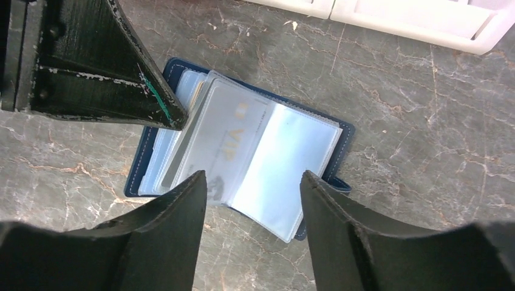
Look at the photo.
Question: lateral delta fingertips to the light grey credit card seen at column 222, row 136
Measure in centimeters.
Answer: left: 2.2 cm

